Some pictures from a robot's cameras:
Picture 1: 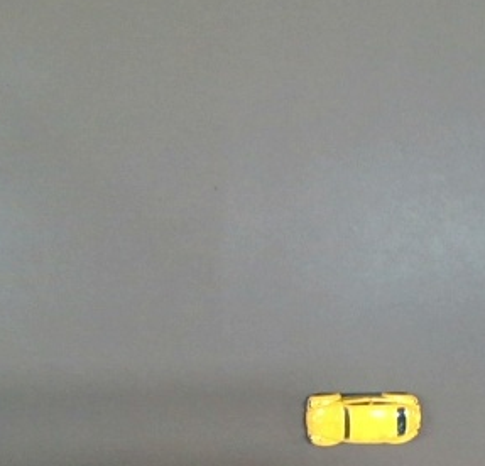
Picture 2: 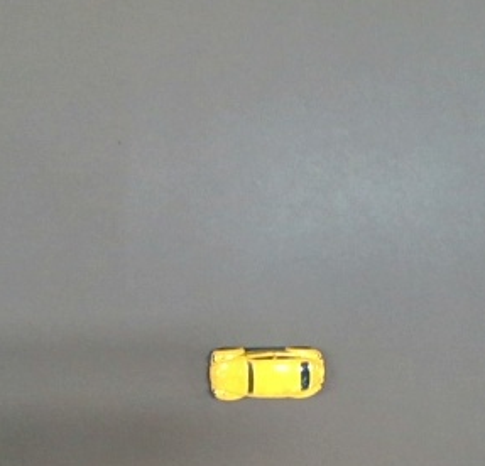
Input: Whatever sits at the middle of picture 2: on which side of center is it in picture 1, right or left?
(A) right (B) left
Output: A
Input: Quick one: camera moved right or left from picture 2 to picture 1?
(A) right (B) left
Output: B
